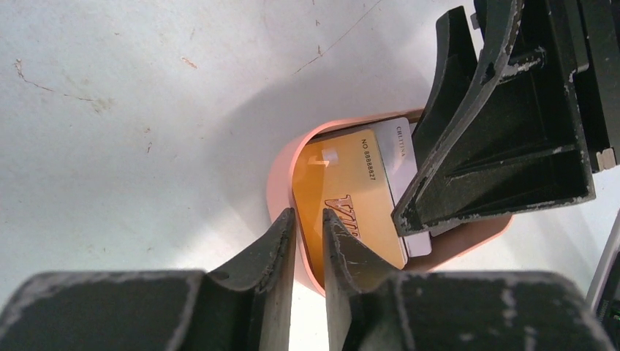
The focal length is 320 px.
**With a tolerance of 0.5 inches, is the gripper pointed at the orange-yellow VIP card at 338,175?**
No

